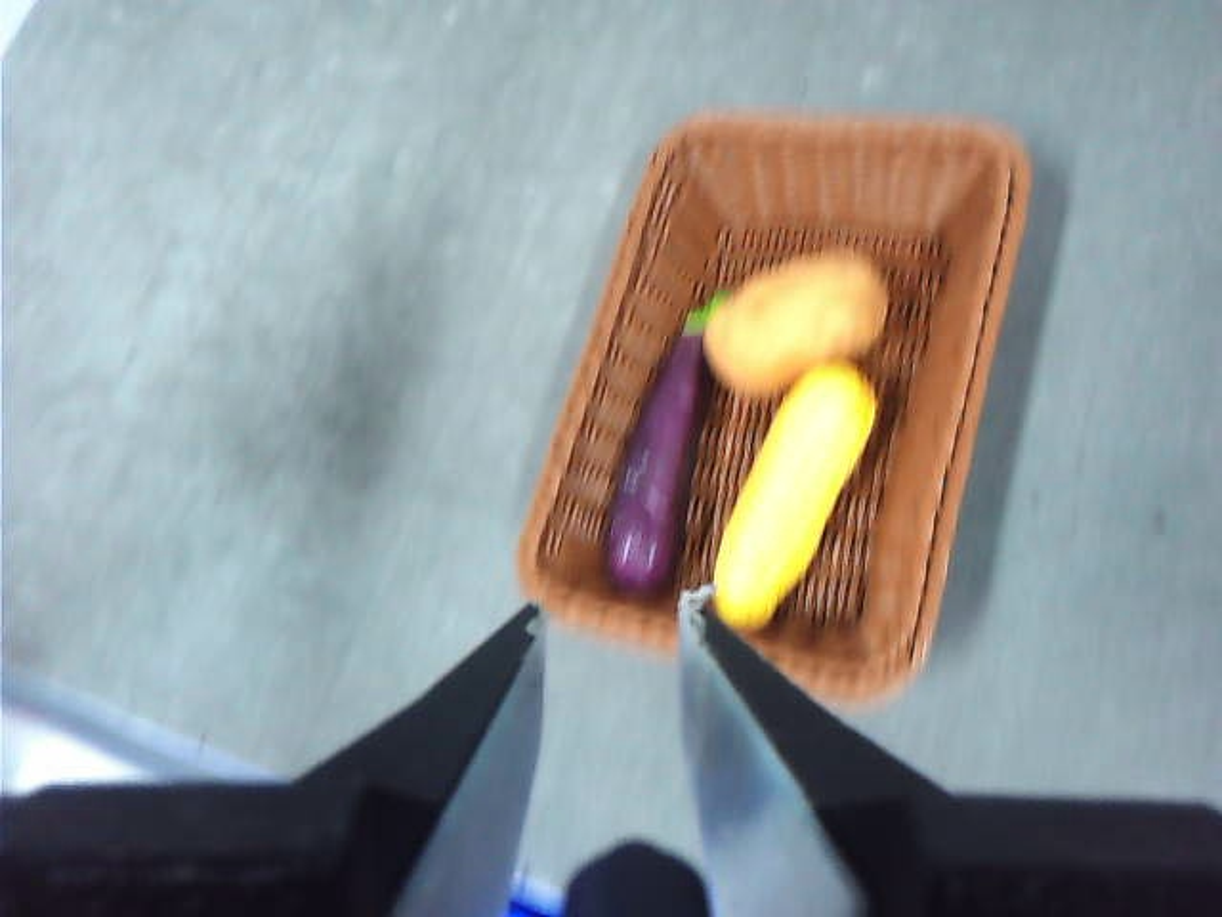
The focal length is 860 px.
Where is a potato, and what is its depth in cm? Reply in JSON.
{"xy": [797, 321], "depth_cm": 41.4}
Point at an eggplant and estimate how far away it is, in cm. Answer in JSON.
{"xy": [653, 469], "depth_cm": 42.5}
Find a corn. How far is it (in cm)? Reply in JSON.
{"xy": [793, 493], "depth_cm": 40.4}
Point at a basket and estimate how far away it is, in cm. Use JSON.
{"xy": [965, 402], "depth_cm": 38.7}
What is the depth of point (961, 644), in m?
0.410
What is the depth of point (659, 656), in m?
0.448
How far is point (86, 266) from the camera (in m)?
0.674
